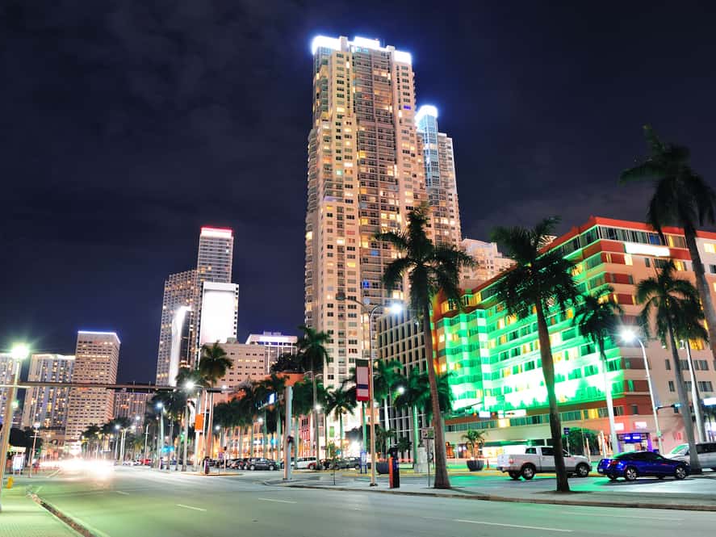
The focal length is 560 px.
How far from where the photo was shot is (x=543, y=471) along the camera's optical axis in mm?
38456

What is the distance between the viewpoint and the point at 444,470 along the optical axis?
31.7m

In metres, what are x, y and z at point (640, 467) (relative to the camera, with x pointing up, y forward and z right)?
(-11.77, 32.83, 16.68)

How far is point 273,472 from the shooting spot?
73.7 metres

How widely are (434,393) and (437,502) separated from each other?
11.0 metres

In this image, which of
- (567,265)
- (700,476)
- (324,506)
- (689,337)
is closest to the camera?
(324,506)

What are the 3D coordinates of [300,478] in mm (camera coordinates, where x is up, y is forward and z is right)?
(-19113, 50658, -5211)

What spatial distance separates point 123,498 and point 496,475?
30120 mm

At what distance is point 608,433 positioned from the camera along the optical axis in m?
78.7

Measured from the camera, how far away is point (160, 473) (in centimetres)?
7377

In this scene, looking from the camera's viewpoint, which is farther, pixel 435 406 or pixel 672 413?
pixel 672 413

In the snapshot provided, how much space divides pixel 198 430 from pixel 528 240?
52.8m

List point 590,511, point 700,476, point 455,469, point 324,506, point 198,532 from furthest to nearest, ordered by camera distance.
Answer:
point 455,469
point 700,476
point 324,506
point 590,511
point 198,532

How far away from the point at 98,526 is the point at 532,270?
23.2 meters

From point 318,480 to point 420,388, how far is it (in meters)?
35.1

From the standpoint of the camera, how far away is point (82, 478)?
59084mm

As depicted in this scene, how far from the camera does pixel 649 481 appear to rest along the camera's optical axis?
32.2 metres

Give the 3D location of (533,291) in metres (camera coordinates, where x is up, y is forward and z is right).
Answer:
(-1.25, 29.60, 9.32)

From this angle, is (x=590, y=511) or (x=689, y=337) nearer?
(x=590, y=511)

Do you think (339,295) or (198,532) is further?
(339,295)

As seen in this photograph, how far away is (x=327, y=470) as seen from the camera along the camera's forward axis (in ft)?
236

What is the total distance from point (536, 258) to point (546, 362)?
5.61 meters

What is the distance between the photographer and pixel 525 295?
2965 centimetres
